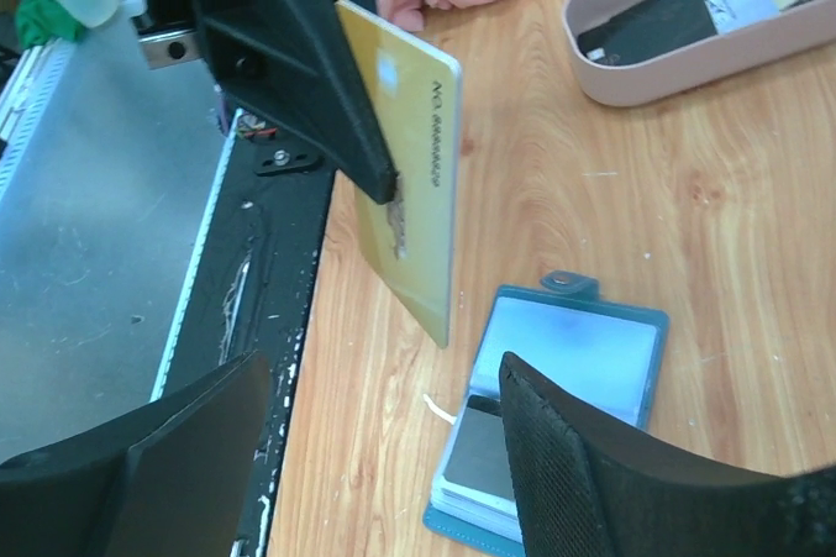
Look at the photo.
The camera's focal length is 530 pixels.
<question>If a point cloud filter discards everything beyond a cutoff distance, which of the small white scrap at 431,404 or the gold card at 409,73 could survive while the other is cut?</question>
<answer>The gold card.</answer>
<question>In 'the small white scrap at 431,404 is ___ the camera than the gold card at 409,73', which phrase, closer to or farther from, would make the sentence right?</question>
<answer>Farther from.</answer>
